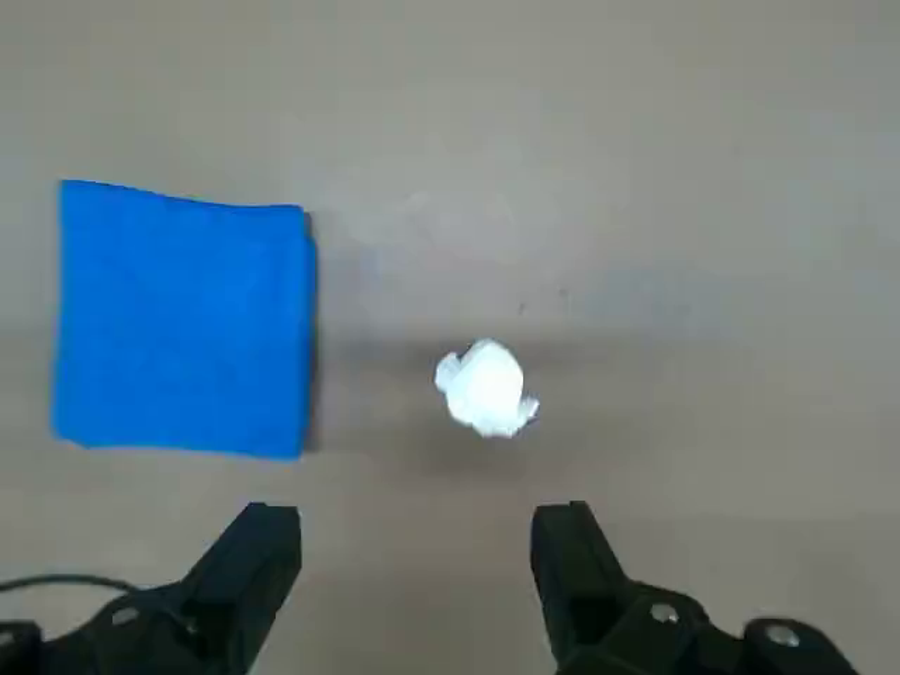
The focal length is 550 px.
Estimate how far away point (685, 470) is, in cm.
43.5
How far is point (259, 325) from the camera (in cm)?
38.6
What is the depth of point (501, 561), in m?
0.443
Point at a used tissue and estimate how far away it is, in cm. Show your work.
Pixel: (480, 383)
Edges: (467, 354), (508, 437)
Size in the image = √((508 − 467)² + (437 − 354)²) = 93 px
Real size ≈ 7.3 cm
Depth = focal length × real size ÷ size in the image = 550 × 7.3 ÷ 93 = 43.2 cm
